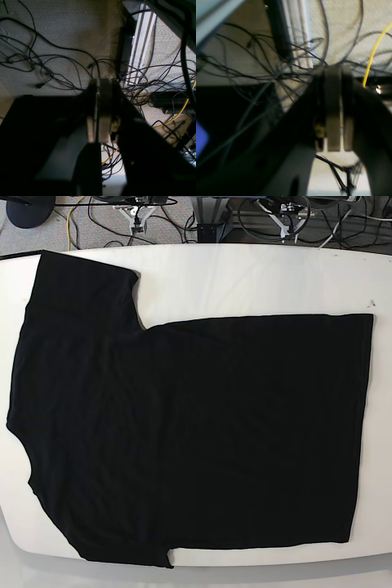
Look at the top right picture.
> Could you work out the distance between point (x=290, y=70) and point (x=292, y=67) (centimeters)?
2.0
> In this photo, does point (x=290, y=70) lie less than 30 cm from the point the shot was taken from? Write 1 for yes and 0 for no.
0
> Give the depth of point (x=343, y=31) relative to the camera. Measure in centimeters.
49.0
